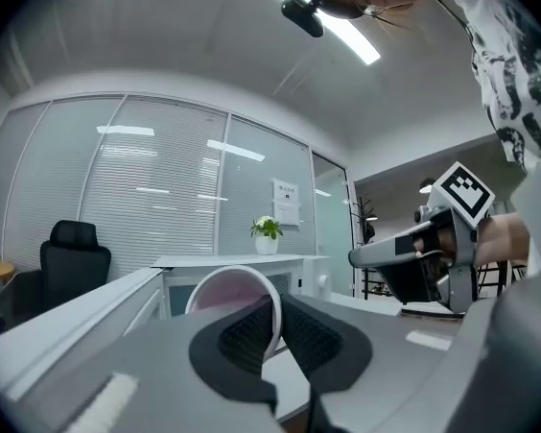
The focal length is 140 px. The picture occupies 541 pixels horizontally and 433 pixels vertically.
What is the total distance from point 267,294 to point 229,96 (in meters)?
1.984

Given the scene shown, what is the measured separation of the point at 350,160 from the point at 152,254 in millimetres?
3196

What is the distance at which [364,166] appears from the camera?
2245 millimetres

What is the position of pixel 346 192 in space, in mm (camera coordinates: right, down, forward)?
(1334, -435, 2347)

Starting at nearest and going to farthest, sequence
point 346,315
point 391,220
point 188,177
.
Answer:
point 346,315, point 188,177, point 391,220

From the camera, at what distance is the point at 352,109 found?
2242 mm

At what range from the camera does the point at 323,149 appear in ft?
6.887

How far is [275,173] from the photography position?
151.7 cm

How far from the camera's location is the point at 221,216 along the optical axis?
1.136 meters

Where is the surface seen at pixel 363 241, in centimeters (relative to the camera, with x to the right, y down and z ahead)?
(153.5, 40.3, 211.9)

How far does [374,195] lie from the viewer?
9.406ft

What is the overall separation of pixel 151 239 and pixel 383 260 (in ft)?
3.936

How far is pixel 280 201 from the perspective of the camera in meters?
1.473

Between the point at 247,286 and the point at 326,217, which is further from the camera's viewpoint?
the point at 326,217

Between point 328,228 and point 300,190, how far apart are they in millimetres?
689

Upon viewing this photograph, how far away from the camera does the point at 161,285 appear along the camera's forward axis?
174 millimetres

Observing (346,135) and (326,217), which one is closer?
(326,217)

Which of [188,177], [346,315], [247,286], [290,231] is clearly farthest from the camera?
[290,231]

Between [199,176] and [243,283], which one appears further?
[199,176]

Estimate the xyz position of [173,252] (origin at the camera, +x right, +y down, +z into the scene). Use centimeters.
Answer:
(-69.4, 24.5, 90.8)

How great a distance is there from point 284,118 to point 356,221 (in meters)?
1.948

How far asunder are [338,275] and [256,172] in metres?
1.778

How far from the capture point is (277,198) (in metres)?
1.460
